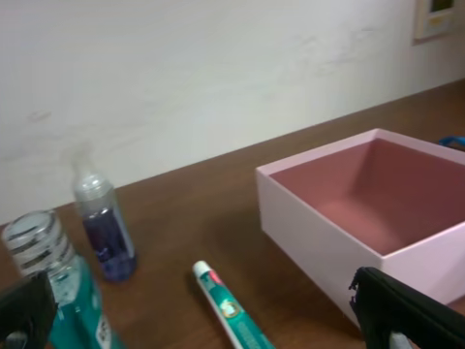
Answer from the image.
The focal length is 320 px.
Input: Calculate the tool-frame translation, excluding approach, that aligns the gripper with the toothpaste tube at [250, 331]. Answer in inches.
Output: 1.5in to the right, 6.7in down
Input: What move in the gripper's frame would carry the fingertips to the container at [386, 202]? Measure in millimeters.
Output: 244mm to the right, 149mm down, 297mm forward
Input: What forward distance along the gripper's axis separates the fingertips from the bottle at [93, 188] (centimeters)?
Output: 23.6cm
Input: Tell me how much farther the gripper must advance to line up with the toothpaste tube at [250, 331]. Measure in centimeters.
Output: 11.6cm
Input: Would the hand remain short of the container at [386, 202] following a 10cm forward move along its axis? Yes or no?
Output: yes
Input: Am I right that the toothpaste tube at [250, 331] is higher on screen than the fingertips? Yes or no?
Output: no
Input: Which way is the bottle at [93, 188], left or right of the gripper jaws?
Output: left
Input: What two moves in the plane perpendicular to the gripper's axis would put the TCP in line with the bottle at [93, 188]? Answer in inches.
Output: 5.0in to the left, 3.7in down
